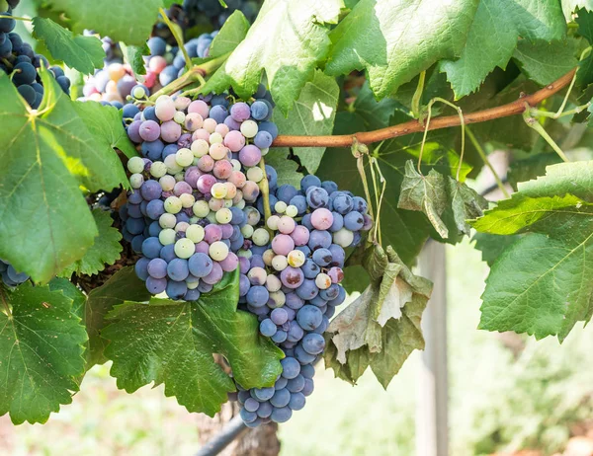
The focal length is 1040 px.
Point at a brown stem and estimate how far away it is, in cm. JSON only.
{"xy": [420, 127], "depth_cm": 69.4}
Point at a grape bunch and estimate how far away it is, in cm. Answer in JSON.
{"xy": [296, 285], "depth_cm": 63.6}
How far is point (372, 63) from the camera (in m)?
0.64
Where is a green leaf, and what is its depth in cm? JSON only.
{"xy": [191, 347], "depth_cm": 64.3}
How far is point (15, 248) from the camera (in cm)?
53.5
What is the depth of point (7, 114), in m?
0.54
